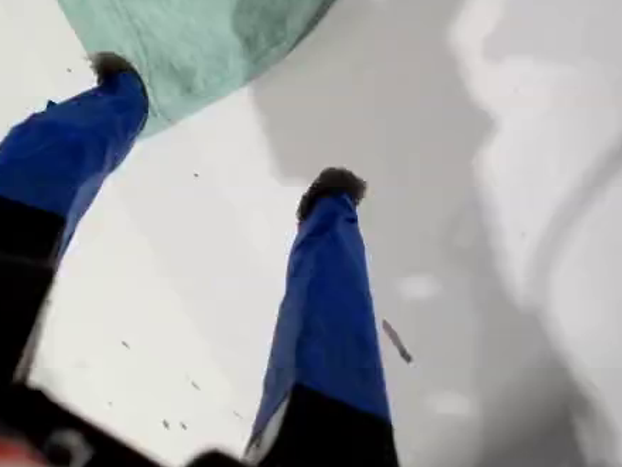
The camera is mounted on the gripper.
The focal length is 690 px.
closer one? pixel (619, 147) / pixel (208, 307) Pixel (619, 147)
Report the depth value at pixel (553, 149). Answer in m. 0.179 meters
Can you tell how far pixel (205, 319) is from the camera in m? 0.251 meters
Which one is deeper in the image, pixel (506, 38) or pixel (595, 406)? Pixel (595, 406)
